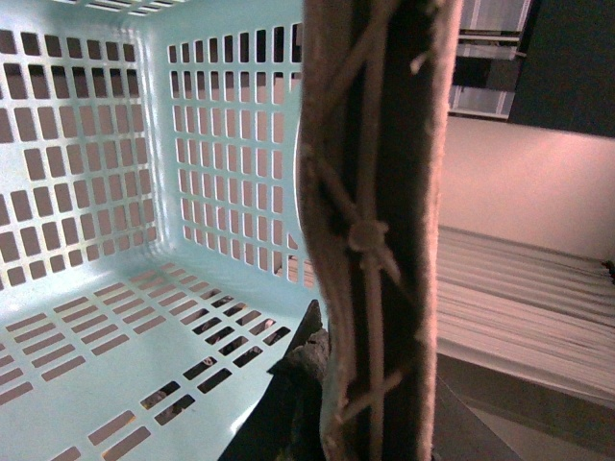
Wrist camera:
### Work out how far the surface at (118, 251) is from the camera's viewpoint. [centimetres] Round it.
About 35 cm.

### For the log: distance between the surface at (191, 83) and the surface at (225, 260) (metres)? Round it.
About 0.16 m.

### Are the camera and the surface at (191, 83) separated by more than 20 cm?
Yep.

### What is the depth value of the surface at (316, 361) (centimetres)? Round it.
About 8 cm.

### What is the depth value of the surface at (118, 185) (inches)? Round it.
About 13 in.

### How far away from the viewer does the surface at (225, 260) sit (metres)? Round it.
About 0.36 m.

